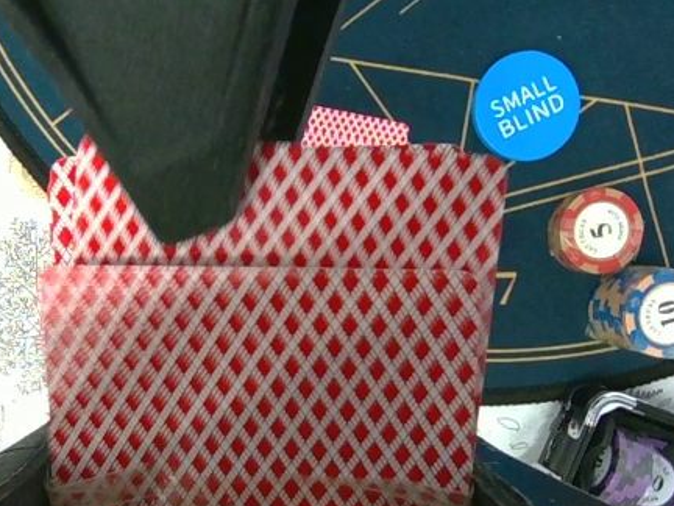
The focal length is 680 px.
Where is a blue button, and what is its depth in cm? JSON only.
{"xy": [529, 100], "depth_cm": 31.5}
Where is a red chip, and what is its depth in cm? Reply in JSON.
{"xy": [598, 228], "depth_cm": 31.5}
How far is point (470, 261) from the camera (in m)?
0.096
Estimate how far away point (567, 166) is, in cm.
32.4
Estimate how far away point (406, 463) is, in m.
0.098
